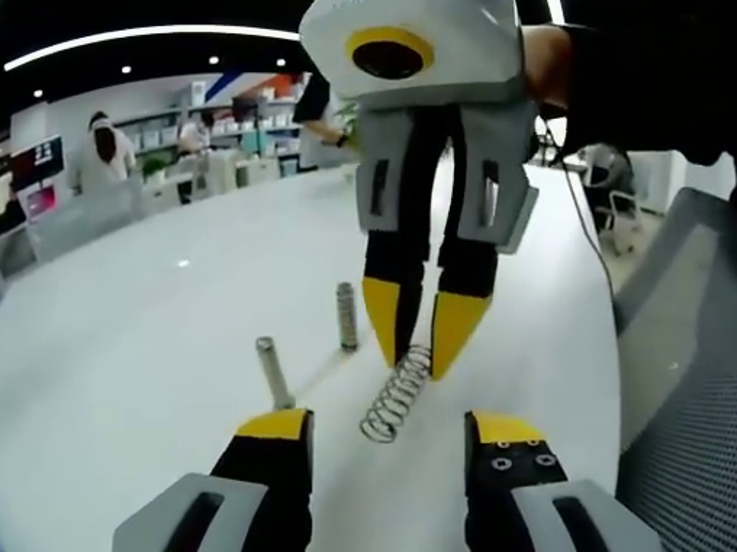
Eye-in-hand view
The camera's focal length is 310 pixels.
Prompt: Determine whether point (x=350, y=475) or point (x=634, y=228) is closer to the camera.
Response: point (x=350, y=475)

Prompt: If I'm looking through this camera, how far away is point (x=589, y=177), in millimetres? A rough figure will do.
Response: about 2761 mm

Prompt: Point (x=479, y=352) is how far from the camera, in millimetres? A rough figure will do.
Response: about 231 mm

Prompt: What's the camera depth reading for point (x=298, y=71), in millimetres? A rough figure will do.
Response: about 4186 mm

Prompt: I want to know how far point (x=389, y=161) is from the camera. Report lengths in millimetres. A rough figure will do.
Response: about 133 mm

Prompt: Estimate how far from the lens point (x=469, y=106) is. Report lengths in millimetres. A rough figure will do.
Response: about 109 mm

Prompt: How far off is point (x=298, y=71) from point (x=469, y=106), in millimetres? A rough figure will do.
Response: about 5392 mm

